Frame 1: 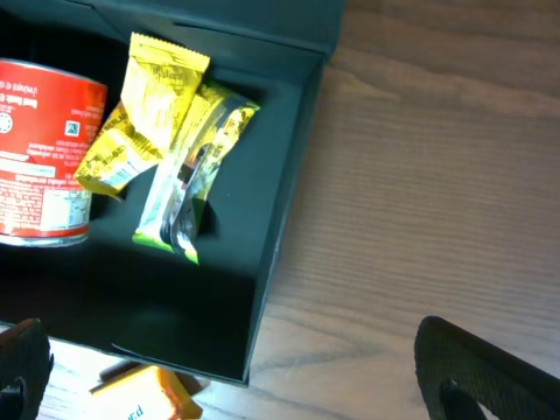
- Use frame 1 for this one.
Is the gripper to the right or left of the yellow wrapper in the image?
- right
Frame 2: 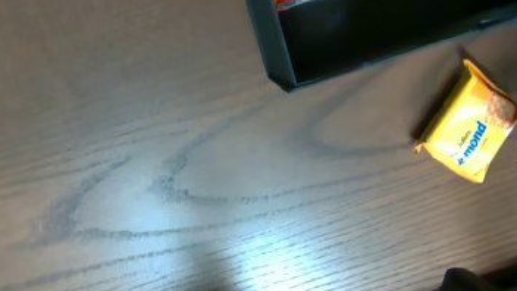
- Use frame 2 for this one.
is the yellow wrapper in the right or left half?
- right
